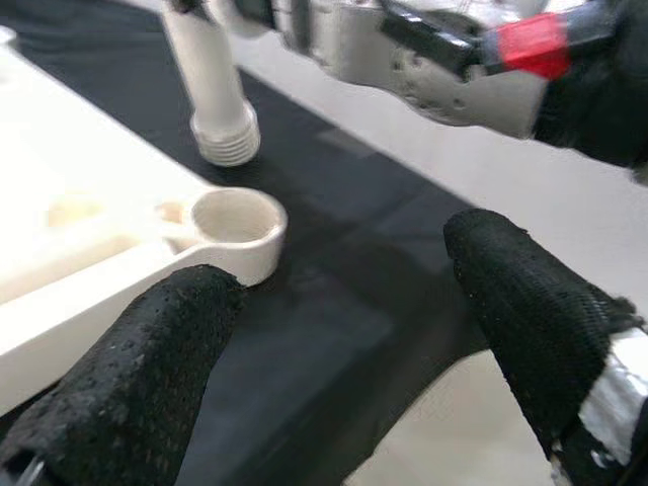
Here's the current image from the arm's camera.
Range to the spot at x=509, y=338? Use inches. Somewhere near 3.0in.
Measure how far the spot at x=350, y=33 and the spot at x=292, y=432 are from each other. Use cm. Close to 18.3cm.
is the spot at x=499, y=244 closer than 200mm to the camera Yes
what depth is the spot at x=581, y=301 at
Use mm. I'd estimate 63mm.
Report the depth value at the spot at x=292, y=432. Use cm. About 18.9cm from the camera.
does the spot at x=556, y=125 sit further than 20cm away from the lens No
